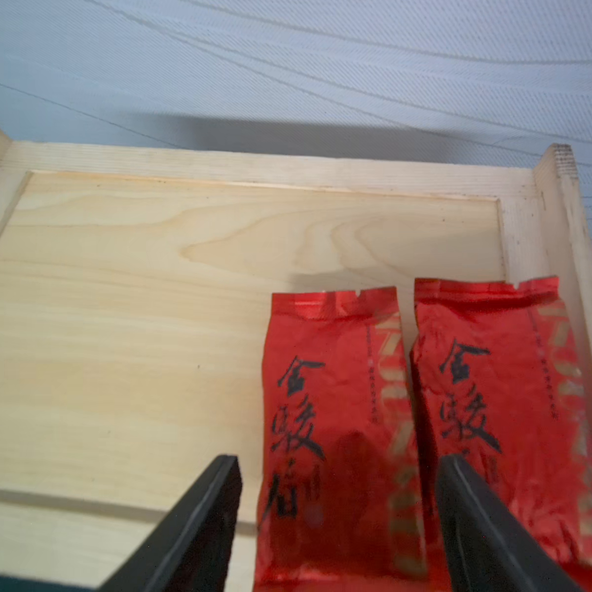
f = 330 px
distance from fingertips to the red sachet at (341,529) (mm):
14
